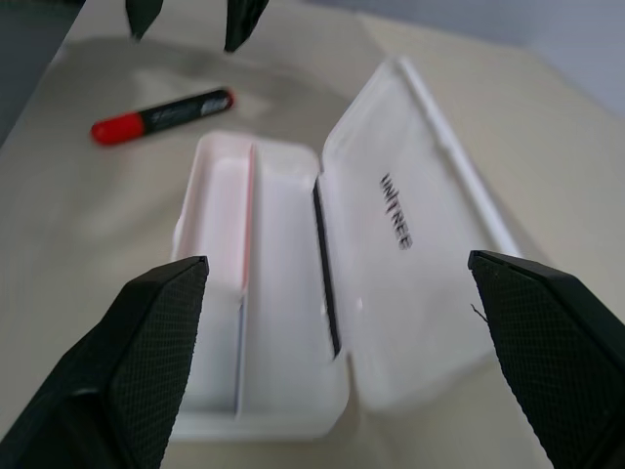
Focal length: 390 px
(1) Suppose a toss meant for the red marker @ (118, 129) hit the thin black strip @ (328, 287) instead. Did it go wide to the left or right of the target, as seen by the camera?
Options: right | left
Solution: right
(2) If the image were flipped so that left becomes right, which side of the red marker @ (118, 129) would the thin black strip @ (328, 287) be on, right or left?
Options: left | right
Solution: left
